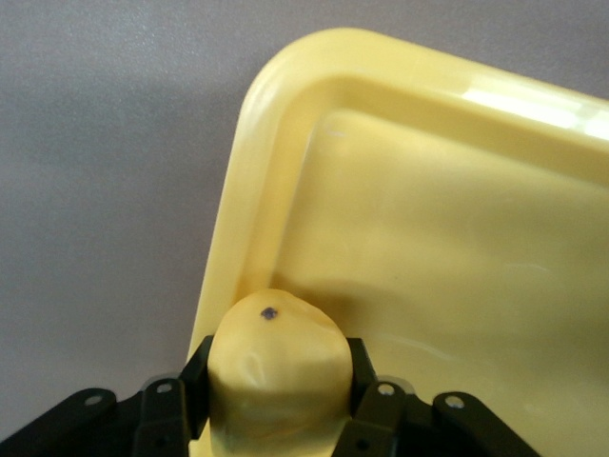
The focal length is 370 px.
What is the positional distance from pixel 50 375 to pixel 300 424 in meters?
0.173

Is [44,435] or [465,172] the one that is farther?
[465,172]

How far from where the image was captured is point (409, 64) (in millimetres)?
129

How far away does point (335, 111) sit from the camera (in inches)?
6.00

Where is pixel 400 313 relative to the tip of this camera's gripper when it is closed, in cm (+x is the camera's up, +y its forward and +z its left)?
(2.3, 1.3, -5.5)

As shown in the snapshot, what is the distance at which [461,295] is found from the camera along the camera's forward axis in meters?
0.172

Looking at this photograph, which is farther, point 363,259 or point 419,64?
point 363,259

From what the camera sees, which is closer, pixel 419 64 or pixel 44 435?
pixel 44 435

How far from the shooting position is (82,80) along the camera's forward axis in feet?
0.528

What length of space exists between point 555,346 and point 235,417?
151mm

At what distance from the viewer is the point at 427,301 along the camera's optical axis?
0.174 metres

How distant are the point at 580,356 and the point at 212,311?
0.174 m

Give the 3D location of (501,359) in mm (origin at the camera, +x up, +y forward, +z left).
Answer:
(-62, 178, -95)

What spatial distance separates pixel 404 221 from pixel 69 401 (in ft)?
0.453

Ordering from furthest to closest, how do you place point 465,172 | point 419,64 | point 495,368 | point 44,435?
point 495,368
point 465,172
point 419,64
point 44,435

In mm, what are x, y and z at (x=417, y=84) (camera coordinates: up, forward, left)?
(52, 128, -38)

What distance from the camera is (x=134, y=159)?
6.61 inches

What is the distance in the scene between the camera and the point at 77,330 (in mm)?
198

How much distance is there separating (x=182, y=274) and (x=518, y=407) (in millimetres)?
180

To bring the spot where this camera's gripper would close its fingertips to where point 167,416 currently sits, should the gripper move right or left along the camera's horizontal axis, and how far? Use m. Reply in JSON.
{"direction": "left", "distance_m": 0.028}

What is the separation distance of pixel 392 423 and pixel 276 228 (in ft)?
0.311

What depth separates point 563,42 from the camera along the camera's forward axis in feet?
0.450

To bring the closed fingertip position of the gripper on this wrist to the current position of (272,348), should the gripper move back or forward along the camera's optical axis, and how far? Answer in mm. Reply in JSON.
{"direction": "back", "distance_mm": 47}

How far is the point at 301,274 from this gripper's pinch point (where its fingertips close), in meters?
0.045

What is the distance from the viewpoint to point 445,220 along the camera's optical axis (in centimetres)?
16.3

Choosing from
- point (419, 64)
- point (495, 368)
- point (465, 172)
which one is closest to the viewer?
point (419, 64)

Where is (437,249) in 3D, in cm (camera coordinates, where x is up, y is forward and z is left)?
(-0.8, 16.7, -5.9)
